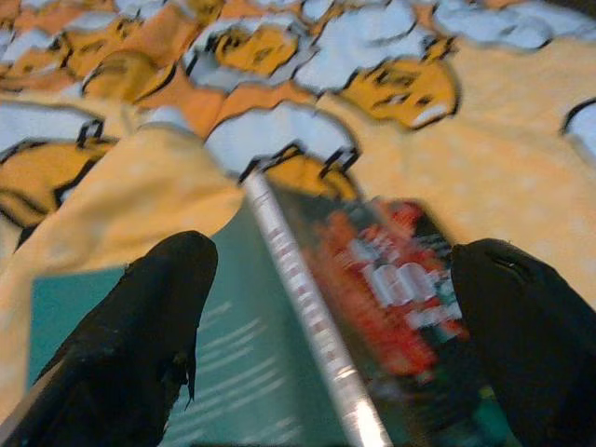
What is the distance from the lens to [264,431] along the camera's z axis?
0.157 metres

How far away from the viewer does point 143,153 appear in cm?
25.3

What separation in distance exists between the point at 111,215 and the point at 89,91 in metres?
0.240

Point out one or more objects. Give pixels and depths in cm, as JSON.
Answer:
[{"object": "book", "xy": [372, 308], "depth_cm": 18.9}]

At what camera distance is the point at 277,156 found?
32.0cm

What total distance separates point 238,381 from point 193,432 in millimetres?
27

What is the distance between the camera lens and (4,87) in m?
0.449

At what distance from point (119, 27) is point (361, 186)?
492 millimetres

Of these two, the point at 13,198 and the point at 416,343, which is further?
the point at 13,198

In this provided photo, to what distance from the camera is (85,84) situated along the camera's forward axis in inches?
15.91

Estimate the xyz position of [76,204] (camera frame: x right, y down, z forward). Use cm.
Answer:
(-13.8, -1.3, 23.1)

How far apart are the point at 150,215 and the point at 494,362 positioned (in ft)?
0.661

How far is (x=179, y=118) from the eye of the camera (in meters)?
0.303

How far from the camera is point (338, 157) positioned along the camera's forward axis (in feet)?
1.033

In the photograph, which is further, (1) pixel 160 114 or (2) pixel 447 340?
(1) pixel 160 114

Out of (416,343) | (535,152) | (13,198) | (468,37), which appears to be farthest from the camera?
(468,37)

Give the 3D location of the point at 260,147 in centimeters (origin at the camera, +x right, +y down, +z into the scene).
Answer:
(-3.6, -6.8, 33.0)

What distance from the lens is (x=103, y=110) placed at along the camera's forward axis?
1.089 ft
